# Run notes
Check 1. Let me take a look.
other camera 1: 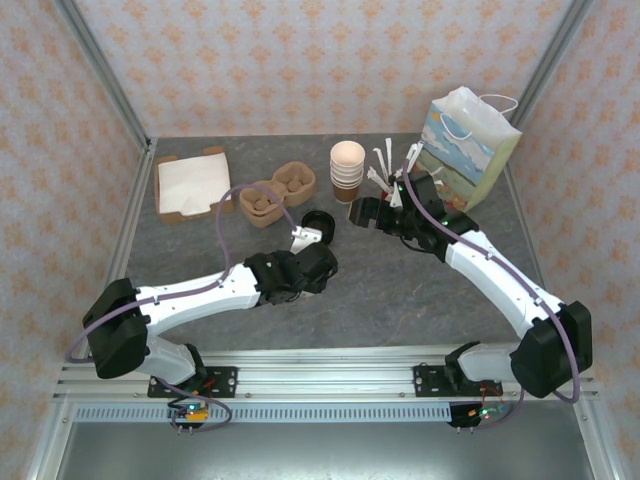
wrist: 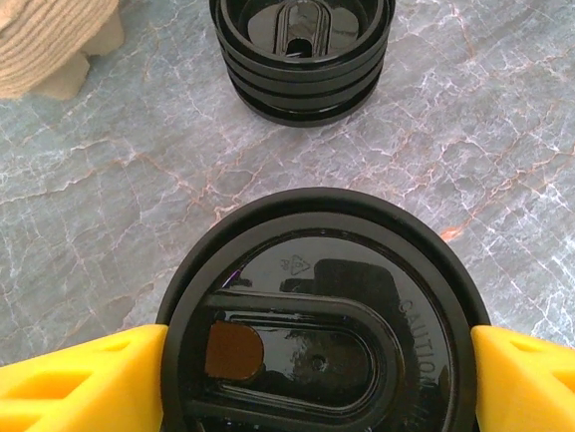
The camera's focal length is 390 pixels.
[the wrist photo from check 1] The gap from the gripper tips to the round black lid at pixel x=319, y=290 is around 1.3 centimeters.
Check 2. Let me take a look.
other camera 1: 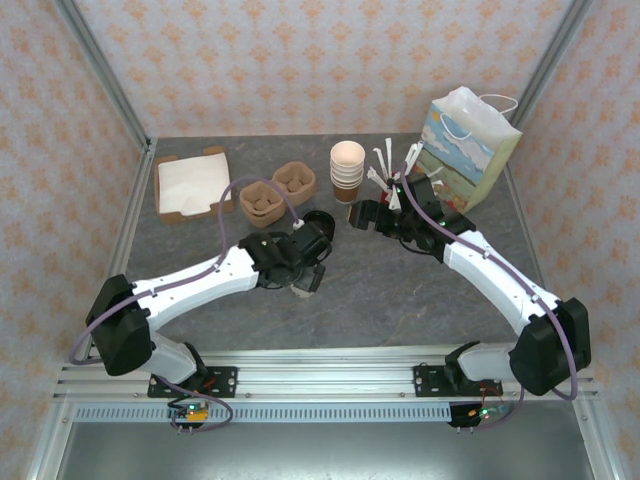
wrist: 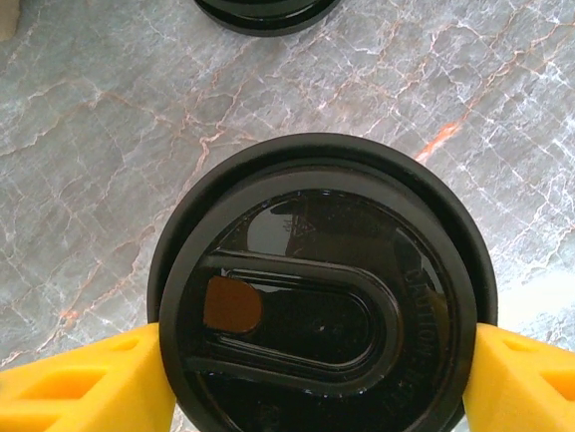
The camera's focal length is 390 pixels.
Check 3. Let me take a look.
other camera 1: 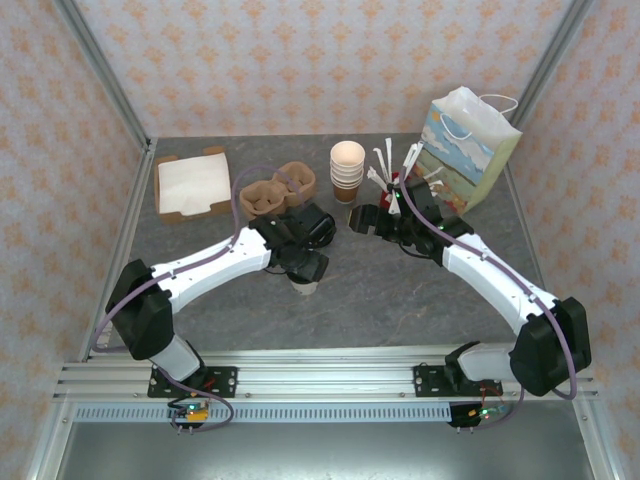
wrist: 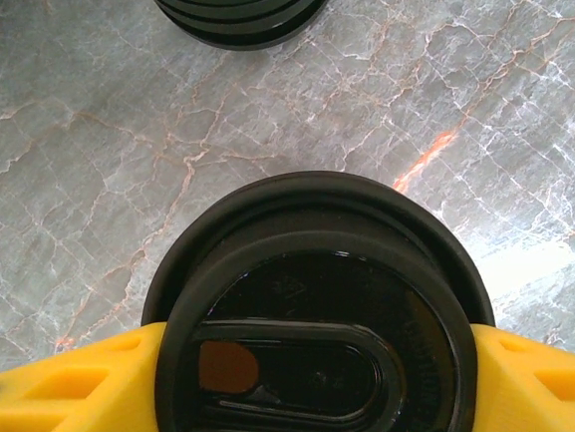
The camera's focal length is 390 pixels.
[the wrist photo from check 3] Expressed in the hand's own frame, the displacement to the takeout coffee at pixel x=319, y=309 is 0.0 centimeters to the right, 1.6 centimeters up and 0.6 centimeters back.
